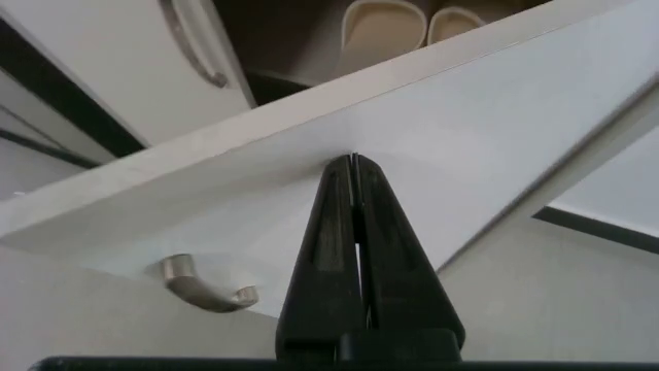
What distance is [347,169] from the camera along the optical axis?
0.422 ft

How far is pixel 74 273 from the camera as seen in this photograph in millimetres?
974

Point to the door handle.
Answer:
(206,294)
